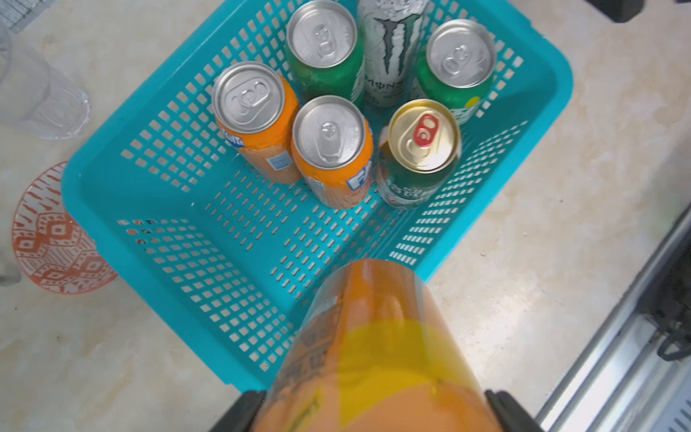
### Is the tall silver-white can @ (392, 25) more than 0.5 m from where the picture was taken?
no

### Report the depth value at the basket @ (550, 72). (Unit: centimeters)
approx. 24.2 cm

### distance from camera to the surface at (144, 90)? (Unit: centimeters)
approx. 26.0 cm

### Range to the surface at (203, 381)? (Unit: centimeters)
approx. 32.3 cm

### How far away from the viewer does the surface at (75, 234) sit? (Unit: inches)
approx. 13.1 in

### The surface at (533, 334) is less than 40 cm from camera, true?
yes

